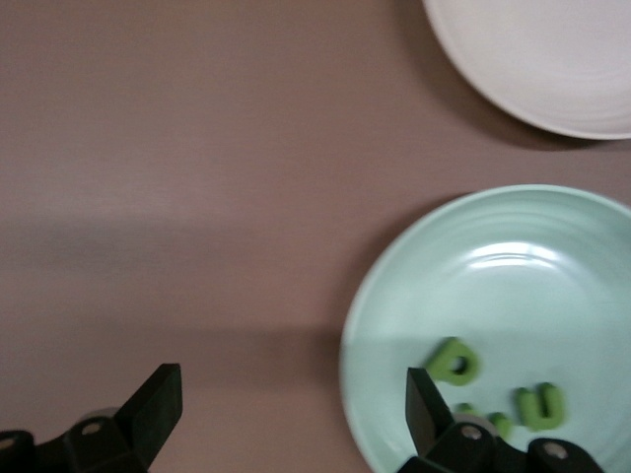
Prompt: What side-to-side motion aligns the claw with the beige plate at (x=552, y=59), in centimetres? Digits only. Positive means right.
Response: +14.4

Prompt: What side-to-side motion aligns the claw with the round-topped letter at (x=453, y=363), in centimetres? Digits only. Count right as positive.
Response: +8.8

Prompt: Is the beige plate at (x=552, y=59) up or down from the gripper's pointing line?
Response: up

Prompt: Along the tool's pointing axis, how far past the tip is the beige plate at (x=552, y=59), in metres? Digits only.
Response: 0.067

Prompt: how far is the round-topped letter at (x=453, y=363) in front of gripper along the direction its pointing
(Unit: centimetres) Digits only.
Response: 5.5

